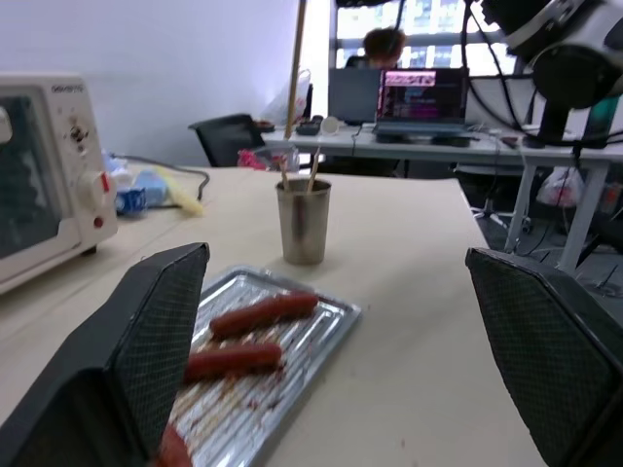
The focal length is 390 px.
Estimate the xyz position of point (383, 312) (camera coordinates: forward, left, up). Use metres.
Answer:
(0.329, -0.063, -0.067)

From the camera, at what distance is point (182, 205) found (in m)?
0.600

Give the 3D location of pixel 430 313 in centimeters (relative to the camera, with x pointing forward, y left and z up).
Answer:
(32.8, -10.4, -6.8)

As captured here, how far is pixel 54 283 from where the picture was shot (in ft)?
1.247

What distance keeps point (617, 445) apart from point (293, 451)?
0.177 meters

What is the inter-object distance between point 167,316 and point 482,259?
0.074 metres

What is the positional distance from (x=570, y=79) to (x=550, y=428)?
13.97 inches

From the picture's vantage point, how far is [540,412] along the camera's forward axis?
71mm

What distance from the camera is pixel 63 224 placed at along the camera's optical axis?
384mm

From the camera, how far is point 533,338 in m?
0.073

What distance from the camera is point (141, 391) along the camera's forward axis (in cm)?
6.3

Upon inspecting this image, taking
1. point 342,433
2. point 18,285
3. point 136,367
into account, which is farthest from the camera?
point 18,285

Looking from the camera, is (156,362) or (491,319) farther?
(491,319)

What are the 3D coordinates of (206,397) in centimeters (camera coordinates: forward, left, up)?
(24.0, 6.5, -10.2)

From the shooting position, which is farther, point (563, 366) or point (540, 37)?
point (540, 37)

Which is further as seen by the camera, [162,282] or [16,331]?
[16,331]

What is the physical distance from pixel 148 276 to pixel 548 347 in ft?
0.247

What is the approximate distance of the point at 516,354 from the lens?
7.8 centimetres

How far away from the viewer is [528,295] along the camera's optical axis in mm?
76

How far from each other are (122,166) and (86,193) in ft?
1.125

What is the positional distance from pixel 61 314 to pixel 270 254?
21.0cm

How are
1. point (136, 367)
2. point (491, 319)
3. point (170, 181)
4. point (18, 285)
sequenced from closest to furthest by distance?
point (136, 367)
point (491, 319)
point (18, 285)
point (170, 181)

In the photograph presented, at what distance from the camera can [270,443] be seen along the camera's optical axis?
8.20 inches
